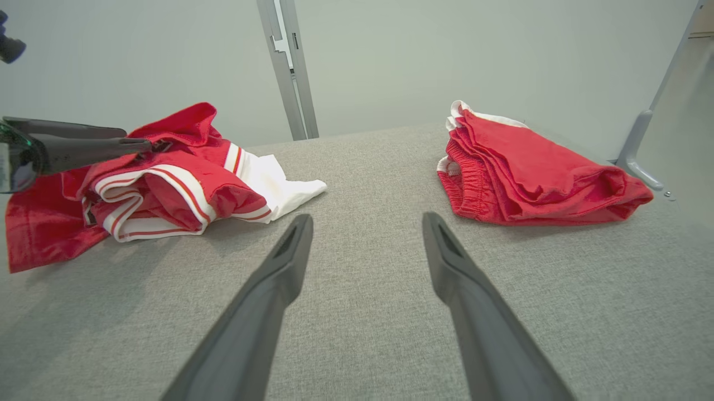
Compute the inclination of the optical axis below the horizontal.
42°
